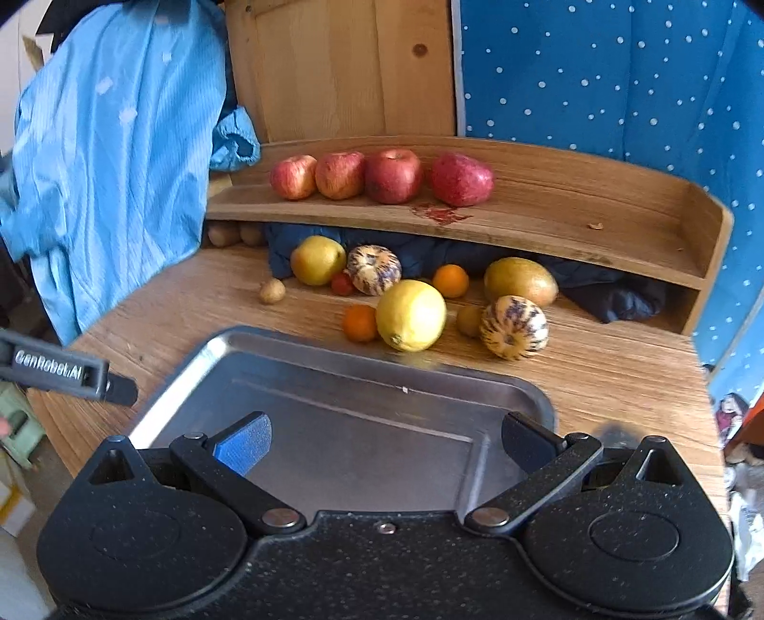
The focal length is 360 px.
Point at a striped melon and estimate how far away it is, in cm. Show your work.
Pixel: (513, 327)
Opposite edges: (505, 296), (521, 358)
Apparent size = sqrt((521 - 505)^2 + (358 - 296)^2) = 64 px
Real size: about 4.9 cm
Distance = focal length * real size / apparent size = 360 * 4.9 / 64 = 27.6 cm
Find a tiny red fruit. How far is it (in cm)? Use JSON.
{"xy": [342, 284], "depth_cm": 36.6}
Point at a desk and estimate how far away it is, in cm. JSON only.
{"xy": [620, 377], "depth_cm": 25.0}
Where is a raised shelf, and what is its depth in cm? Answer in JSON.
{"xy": [596, 210], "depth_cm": 34.3}
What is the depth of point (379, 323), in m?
0.29
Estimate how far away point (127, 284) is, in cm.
42.1
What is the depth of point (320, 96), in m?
0.42
